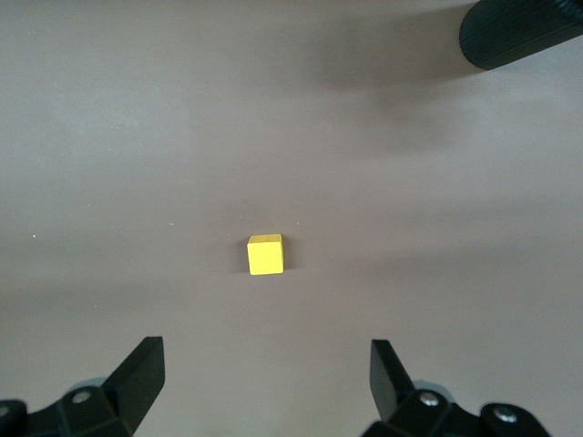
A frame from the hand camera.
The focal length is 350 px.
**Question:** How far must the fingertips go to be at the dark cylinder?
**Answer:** 443 mm.

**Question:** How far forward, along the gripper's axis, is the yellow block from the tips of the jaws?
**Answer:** 349 mm.

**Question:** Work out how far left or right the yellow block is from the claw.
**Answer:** 28 mm left.

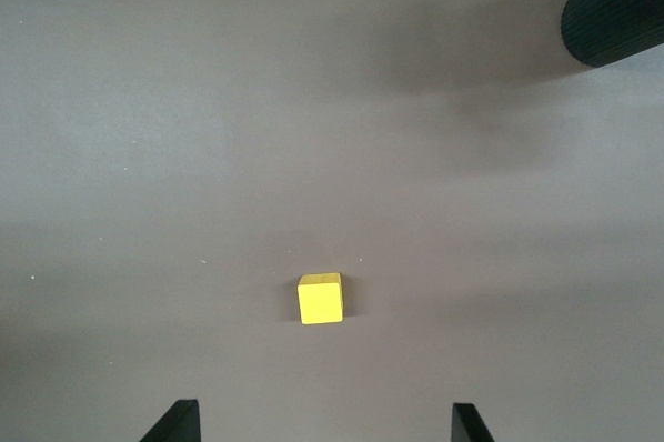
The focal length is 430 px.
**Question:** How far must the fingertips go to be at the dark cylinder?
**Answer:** 444 mm.

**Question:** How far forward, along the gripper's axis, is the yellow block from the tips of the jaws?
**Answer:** 342 mm.

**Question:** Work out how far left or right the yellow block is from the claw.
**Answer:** 31 mm left.

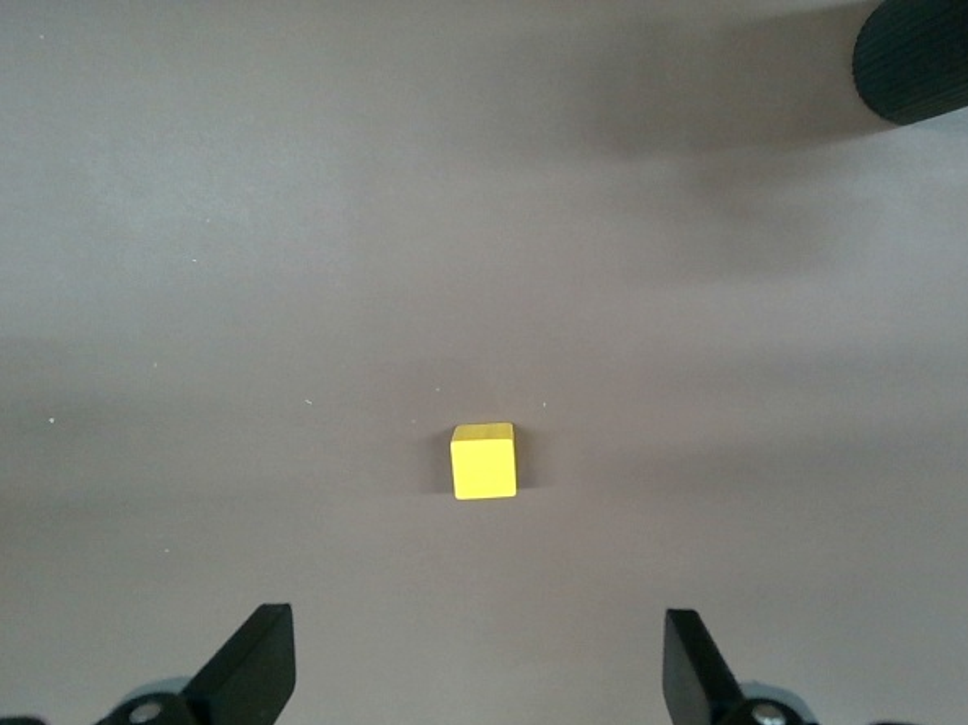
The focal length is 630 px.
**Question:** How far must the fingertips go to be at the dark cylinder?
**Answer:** 445 mm.

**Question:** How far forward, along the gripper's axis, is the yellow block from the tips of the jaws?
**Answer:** 332 mm.

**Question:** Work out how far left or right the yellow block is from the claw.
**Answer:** 22 mm left.

